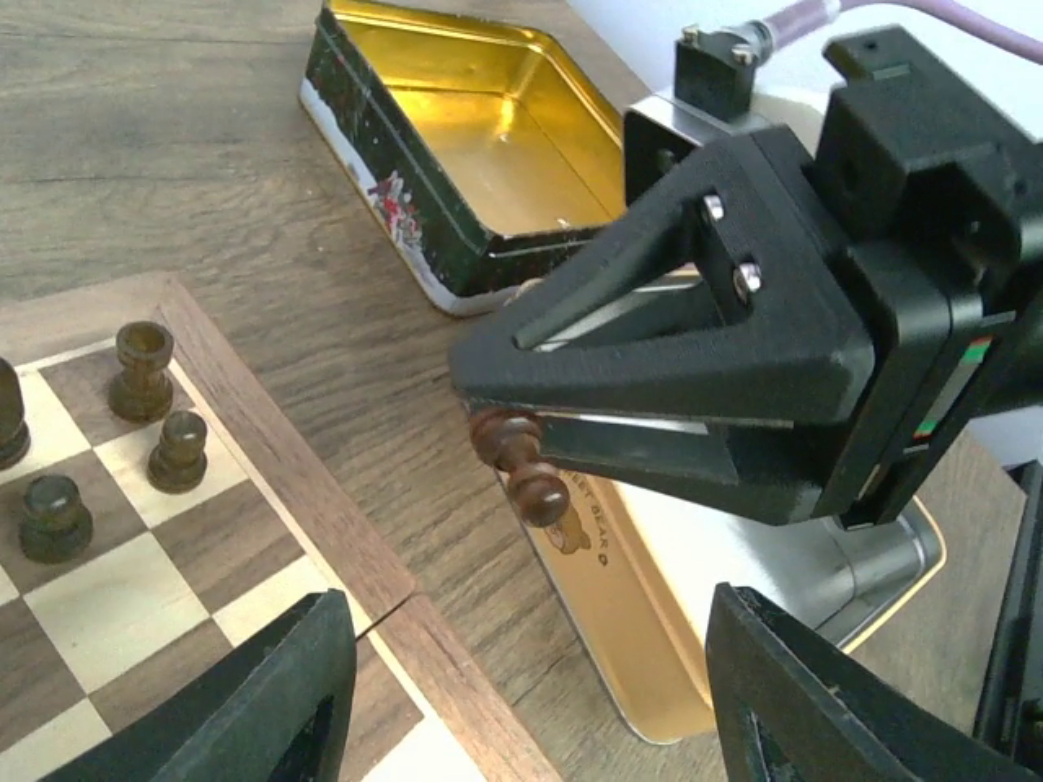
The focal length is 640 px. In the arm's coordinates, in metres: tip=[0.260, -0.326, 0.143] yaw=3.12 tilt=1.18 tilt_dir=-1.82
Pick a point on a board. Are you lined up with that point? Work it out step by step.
Board: pixel (180, 577)
Going straight down, the gripper lands at: (316, 769)
Offset right in the image ≈ -0.051 m
Offset up in the image ≈ 0.039 m
Image right, in the arm's axes = (cos(yaw), sin(yaw)) = (cos(3.12), sin(3.12)) = (-1.000, 0.022)
Image up, in the arm's axes = (-sin(yaw), cos(yaw)) = (-0.022, -1.000)
Move = offset right × image right + offset up × image up = -0.051 × (-1.000, 0.022) + 0.039 × (-0.022, -1.000) = (0.050, -0.040) m
Target = tip + move = (0.260, -0.326) + (0.050, -0.040) = (0.310, -0.366) m
Length of the move = √(0.050² + (-0.040)²) = 0.064 m
Lined up (within 0.02 m)? 0.064 ≥ 0.02, so no
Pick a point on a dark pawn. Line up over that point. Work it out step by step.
Dark pawn: pixel (56, 530)
Going straight down, the gripper lands at: (316, 769)
Offset right in the image ≈ -0.080 m
Offset up in the image ≈ 0.038 m
Image right, in the arm's axes = (cos(yaw), sin(yaw)) = (cos(3.12), sin(3.12)) = (-1.000, 0.022)
Image up, in the arm's axes = (-sin(yaw), cos(yaw)) = (-0.022, -1.000)
Move = offset right × image right + offset up × image up = -0.080 × (-1.000, 0.022) + 0.038 × (-0.022, -1.000) = (0.079, -0.040) m
Target = tip + move = (0.260, -0.326) + (0.079, -0.040) = (0.339, -0.366) m
Length of the move = √(0.079² + (-0.040)²) = 0.089 m
Lined up already (within 0.02 m)? 0.089 ≥ 0.02, so no
